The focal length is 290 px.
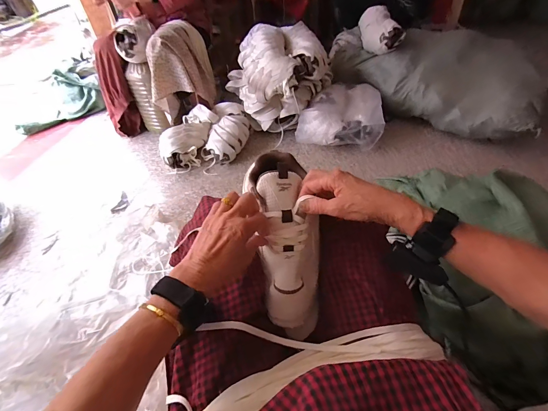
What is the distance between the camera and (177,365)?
0.37 m

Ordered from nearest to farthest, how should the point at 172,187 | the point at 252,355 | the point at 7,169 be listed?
the point at 252,355
the point at 172,187
the point at 7,169

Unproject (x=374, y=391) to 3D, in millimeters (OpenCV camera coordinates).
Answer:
(95, 176, 273)

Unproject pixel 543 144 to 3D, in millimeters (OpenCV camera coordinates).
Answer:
(964, -219, 1035)

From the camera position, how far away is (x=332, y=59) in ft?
4.80

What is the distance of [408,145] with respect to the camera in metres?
1.24

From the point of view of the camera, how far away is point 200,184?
1168 millimetres

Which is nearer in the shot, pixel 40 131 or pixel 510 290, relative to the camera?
pixel 510 290

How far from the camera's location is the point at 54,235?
1.04 metres

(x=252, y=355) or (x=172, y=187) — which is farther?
(x=172, y=187)

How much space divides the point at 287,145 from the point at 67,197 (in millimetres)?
954

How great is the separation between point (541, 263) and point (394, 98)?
1.18 m

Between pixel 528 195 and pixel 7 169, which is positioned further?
pixel 7 169

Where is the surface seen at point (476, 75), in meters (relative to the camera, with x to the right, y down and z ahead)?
(0.762, -0.488, 1.087)

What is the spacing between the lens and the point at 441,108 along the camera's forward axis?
1208mm

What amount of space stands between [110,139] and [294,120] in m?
0.92

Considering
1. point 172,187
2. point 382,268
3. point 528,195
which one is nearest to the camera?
point 382,268

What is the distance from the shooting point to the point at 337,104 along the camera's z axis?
124.4 cm

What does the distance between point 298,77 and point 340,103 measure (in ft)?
0.73

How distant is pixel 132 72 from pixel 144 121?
23.3cm

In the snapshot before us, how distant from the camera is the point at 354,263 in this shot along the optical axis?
422mm

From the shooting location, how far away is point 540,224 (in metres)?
0.77

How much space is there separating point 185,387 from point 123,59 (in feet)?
4.27
